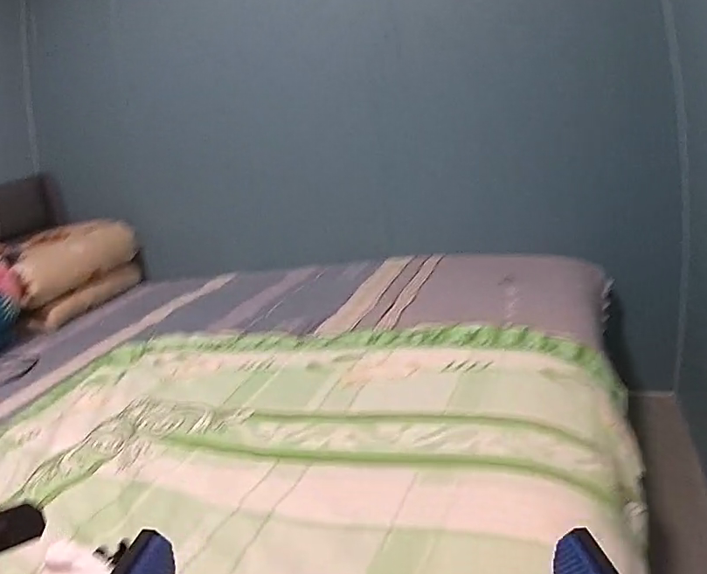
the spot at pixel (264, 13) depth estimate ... 175.6 centimeters.
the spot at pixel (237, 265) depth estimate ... 206.9 centimeters.
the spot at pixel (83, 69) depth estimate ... 210.3 centimeters.
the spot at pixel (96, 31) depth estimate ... 202.8 centimeters.
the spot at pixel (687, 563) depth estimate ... 85.3 centimeters.
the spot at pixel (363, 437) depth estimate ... 58.6 centimeters.
